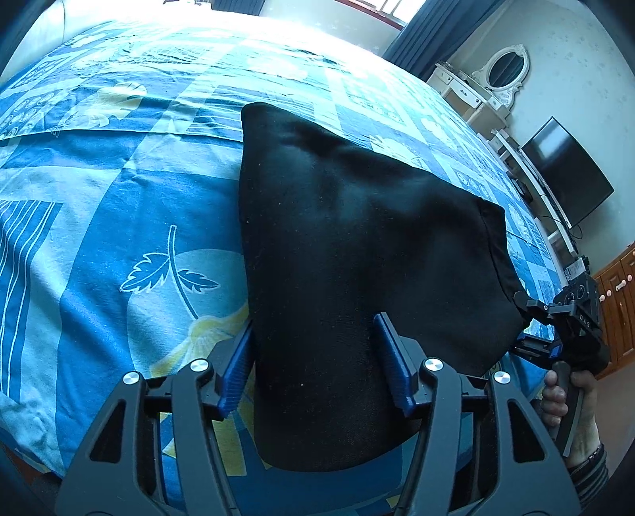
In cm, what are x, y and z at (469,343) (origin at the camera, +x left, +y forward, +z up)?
(-11.7, 15.3, -6.7)

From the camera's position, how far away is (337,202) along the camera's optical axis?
16.3 cm

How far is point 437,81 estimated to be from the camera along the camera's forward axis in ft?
6.903

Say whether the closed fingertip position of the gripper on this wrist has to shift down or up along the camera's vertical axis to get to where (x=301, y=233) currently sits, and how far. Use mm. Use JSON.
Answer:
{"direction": "up", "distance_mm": 48}

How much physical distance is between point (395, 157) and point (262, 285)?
0.972 feet

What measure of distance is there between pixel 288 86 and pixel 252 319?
1.248 feet

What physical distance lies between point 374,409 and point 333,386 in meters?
0.023

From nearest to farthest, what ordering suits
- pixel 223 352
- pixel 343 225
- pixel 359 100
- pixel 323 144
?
pixel 223 352, pixel 343 225, pixel 323 144, pixel 359 100

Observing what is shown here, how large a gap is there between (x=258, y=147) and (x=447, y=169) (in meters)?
0.395

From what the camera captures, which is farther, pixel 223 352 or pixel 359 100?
pixel 359 100

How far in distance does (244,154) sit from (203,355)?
140 mm

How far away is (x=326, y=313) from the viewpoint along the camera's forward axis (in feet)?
0.383

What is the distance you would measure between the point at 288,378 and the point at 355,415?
36mm

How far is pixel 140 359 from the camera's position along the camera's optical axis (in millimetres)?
97

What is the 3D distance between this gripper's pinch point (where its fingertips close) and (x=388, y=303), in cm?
4.8

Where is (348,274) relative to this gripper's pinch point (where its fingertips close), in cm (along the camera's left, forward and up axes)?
(-1.8, 0.5, 2.5)

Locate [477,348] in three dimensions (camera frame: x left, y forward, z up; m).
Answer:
(-0.125, 0.151, -0.072)

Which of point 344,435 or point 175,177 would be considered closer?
point 344,435

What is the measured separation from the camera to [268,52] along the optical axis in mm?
415

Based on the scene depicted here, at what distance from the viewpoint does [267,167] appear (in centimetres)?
15.3

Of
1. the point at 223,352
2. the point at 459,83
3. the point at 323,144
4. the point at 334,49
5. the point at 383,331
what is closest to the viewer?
the point at 223,352

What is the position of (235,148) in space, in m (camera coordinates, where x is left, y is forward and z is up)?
(0.077, 0.205, 0.102)

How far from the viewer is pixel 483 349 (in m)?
0.151

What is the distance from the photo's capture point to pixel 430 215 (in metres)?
0.204

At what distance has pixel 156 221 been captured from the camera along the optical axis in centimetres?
14.1

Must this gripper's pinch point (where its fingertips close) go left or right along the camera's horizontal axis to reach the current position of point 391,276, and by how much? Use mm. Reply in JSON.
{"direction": "right", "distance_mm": 50}

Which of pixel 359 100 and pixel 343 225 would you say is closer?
pixel 343 225
